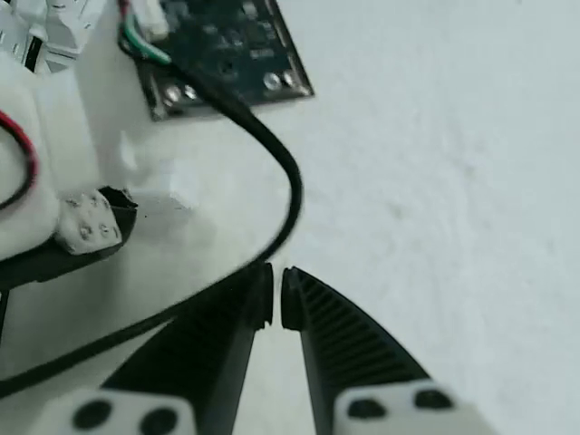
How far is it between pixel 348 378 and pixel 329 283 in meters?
0.133

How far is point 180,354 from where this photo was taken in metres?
0.092

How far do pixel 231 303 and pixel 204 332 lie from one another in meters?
0.016

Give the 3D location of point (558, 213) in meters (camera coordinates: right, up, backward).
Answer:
(0.141, 0.002, -0.221)

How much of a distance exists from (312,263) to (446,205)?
0.081 meters

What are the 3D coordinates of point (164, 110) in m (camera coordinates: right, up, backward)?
(-0.079, 0.064, -0.244)

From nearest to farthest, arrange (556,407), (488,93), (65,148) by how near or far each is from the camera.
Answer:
(65,148), (556,407), (488,93)

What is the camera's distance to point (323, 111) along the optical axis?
242mm

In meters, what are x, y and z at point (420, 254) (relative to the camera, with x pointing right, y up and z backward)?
(0.066, -0.020, -0.220)

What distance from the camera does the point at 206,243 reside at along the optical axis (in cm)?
22.7

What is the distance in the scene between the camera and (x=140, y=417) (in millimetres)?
69

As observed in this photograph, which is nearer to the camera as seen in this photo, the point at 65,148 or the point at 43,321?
the point at 65,148

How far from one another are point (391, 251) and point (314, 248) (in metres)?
0.042

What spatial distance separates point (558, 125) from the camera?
23.3 centimetres

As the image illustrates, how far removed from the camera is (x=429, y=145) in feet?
0.768

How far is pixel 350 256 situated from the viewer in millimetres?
221

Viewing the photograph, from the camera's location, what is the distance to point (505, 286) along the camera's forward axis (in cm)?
21.3

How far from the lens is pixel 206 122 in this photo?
0.801ft

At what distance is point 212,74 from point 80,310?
0.504 ft

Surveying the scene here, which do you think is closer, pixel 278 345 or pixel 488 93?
pixel 278 345

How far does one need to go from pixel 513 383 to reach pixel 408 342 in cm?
5.4

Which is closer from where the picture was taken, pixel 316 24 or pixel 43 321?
pixel 43 321

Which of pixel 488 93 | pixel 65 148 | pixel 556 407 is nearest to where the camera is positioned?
pixel 65 148
